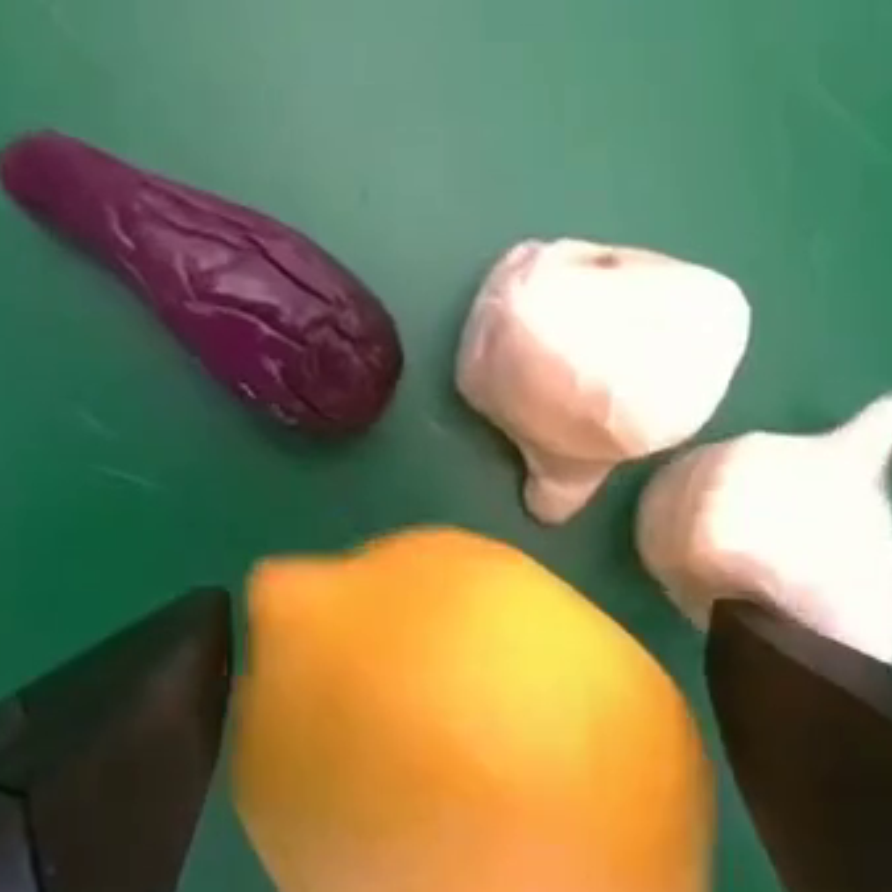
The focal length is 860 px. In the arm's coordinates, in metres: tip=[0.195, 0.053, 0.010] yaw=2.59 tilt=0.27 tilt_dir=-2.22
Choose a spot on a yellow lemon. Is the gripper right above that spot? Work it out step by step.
Yellow lemon: pixel (476, 774)
Where the gripper would land: (479, 624)
Gap right in the picture ≈ -0.003 m
Gap up in the picture ≈ -0.008 m
Picture right, in the arm's axes = (cos(yaw), sin(yaw)) = (cos(2.59), sin(2.59)) = (-0.852, 0.524)
Picture up, in the arm's axes = (-sin(yaw), cos(yaw)) = (-0.524, -0.852)
Move = gap right * picture right + gap up * picture up = -0.003 * (-0.852, 0.524) + (-0.008) * (-0.524, -0.852) = (0.007, 0.005) m
Target = tip + move = (0.195, 0.053) + (0.007, 0.005) = (0.202, 0.058) m
Length of the move = sqrt(0.007^2 + 0.005^2) = 0.009 m
Lined up (within 0.02 m)? 0.009 < 0.02, so yes
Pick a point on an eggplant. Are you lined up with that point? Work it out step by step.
Eggplant: pixel (281, 320)
Where the gripper would land: (479, 624)
Gap right in the picture ≈ -0.025 m
Gap up in the picture ≈ 0.039 m
Picture right, in the arm's axes = (cos(yaw), sin(yaw)) = (cos(2.59), sin(2.59)) = (-0.852, 0.524)
Picture up, in the arm's axes = (-sin(yaw), cos(yaw)) = (-0.524, -0.852)
Move = gap right * picture right + gap up * picture up = -0.025 * (-0.852, 0.524) + 0.039 * (-0.524, -0.852) = (0.001, -0.046) m
Target = tip + move = (0.195, 0.053) + (0.001, -0.046) = (0.196, 0.007) m
Length of the move = sqrt(0.001^2 + (-0.046)^2) = 0.046 m
Lined up (within 0.02 m)? 0.046 >= 0.02, so no
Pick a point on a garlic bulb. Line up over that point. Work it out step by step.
Garlic bulb: pixel (603, 341)
Where the gripper would land: (479, 624)
Gap right in the picture ≈ 0.013 m
Gap up in the picture ≈ 0.035 m
Picture right, in the arm's axes = (cos(yaw), sin(yaw)) = (cos(2.59), sin(2.59)) = (-0.852, 0.524)
Picture up, in the arm's axes = (-sin(yaw), cos(yaw)) = (-0.524, -0.852)
Move = gap right * picture right + gap up * picture up = 0.013 * (-0.852, 0.524) + 0.035 * (-0.524, -0.852) = (-0.029, -0.023) m
Target = tip + move = (0.195, 0.053) + (-0.029, -0.023) = (0.166, 0.030) m
Length of the move = sqrt((-0.029)^2 + (-0.023)^2) = 0.037 m
Lined up before moving (within 0.02 m)? 0.037 >= 0.02, so no
